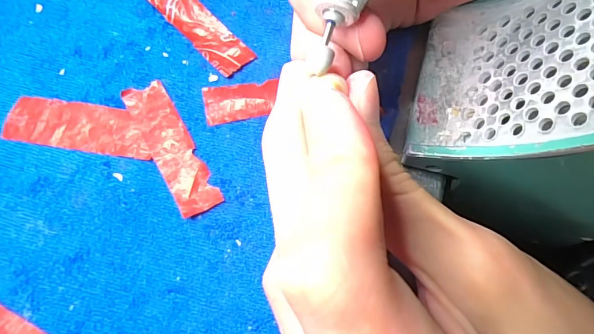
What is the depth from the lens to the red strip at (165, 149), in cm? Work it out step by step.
Edges: (143, 89), (206, 211)
Actual span across the line of sight ≈ 5.4 cm
Span in pixels = √((206 - 143)² + (211 - 89)²) = 137 px
Focal length ≈ 400 px
Depth = focal length · actual span / span in pixels = 400 · 5.4 / 137 = 15.8 cm
